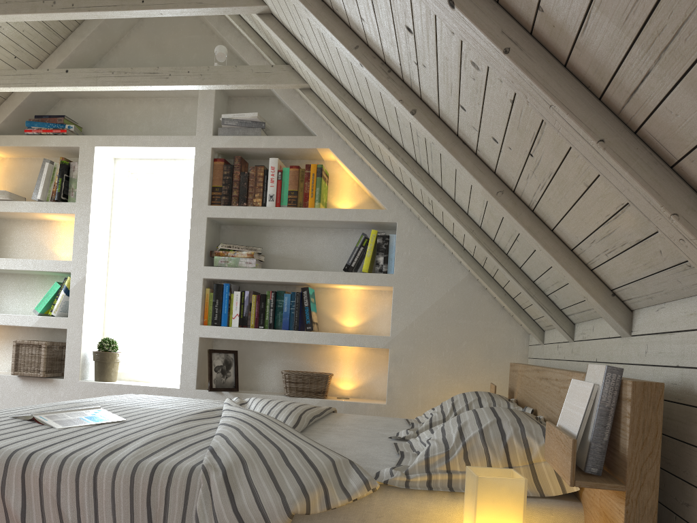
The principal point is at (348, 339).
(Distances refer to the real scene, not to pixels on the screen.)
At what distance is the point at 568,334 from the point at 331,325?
5.39 ft

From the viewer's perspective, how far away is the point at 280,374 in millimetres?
3380

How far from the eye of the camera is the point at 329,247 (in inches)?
132

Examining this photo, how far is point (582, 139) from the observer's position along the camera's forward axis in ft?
2.54

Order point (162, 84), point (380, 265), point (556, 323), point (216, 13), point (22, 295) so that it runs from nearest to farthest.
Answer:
1. point (556, 323)
2. point (216, 13)
3. point (162, 84)
4. point (380, 265)
5. point (22, 295)

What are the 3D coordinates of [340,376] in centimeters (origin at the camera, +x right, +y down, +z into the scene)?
(-4, 20, 332)

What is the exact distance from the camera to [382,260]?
3.13m

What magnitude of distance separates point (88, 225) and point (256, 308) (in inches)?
42.8

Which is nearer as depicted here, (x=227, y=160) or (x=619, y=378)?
(x=619, y=378)

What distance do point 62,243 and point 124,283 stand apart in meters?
0.44

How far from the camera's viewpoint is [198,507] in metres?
1.21

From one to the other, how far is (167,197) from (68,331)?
1002mm

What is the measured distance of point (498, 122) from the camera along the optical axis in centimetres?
110

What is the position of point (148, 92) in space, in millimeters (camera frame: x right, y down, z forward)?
(-1160, -1429, 3463)

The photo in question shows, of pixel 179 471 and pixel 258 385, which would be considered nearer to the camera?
pixel 179 471

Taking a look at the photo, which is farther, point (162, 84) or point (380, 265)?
point (380, 265)

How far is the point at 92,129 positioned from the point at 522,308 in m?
2.77

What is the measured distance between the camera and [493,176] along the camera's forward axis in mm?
1360

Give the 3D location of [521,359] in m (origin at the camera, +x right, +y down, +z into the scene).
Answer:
(0.86, 0.10, 2.97)

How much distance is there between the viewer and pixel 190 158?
3.48 metres

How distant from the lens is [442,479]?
1.28 meters

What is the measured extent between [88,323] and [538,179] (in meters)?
2.93

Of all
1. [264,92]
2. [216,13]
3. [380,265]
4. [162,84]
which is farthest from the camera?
[264,92]
